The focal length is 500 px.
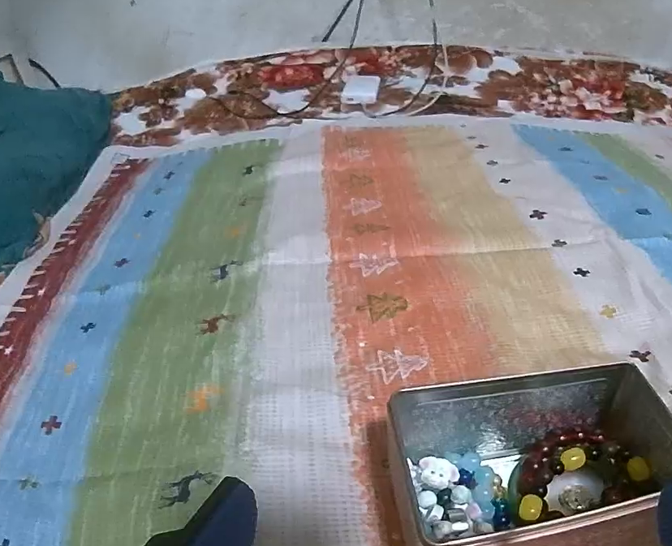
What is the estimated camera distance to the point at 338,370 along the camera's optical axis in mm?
348

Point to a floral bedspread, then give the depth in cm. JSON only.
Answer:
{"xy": [570, 83], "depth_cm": 96.0}

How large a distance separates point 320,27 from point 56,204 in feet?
2.29

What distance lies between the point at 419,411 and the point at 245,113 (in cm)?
80.8

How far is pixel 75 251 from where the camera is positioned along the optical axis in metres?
0.56

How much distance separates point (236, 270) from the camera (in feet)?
1.55

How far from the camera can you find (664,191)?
58.0 centimetres

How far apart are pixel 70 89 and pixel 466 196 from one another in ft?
2.79

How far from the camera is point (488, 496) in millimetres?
242

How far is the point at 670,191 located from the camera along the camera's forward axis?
1.919 ft

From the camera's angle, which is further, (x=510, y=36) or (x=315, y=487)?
(x=510, y=36)

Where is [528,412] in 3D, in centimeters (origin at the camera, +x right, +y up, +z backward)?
(10.5, -7.6, -25.2)

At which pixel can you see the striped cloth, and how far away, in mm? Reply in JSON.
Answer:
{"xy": [286, 314], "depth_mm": 409}

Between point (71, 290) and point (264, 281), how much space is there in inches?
8.76

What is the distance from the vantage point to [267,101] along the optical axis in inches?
37.62

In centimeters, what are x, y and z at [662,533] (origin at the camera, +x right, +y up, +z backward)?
(7.1, -5.7, -8.2)

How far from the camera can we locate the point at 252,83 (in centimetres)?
103.3

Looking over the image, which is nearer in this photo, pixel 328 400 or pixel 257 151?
pixel 328 400

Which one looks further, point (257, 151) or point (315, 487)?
point (257, 151)
